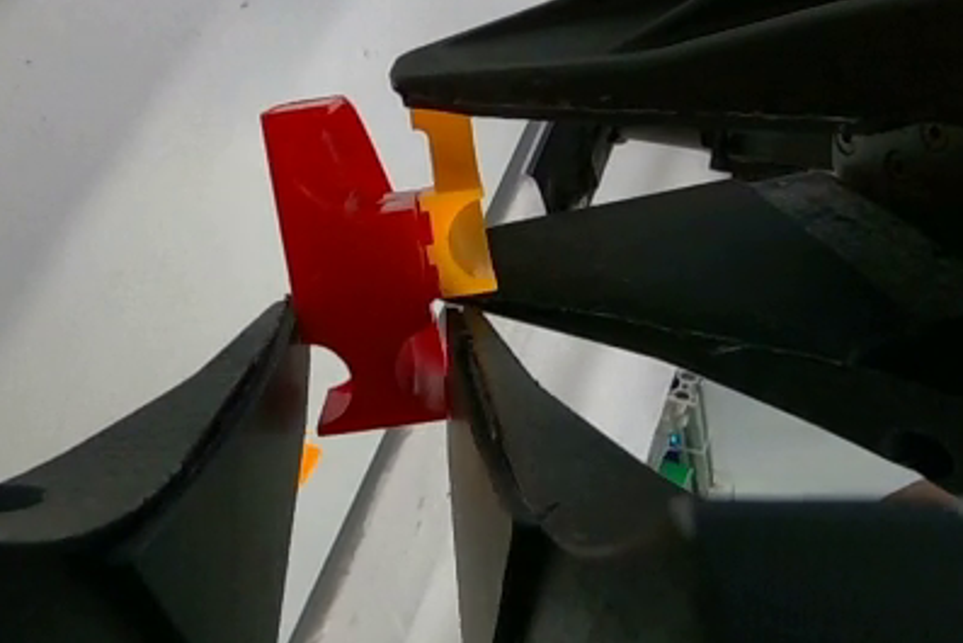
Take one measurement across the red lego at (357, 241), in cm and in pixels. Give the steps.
Actual span ~ 4.8 cm
Edges: (332, 98), (390, 426)
Apparent span = sqrt((390 - 332)**2 + (426 - 98)**2) = 333 px
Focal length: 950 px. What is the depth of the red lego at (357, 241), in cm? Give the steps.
Depth = focal length * actual span / apparent span = 950 * 4.8 / 333 = 13.7 cm
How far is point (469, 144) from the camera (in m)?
0.152
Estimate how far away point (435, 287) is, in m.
0.136
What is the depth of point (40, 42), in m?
0.210
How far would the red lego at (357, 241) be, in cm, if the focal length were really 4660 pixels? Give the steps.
Depth = focal length * actual span / apparent span = 4660 * 4.8 / 333 = 67.2 cm
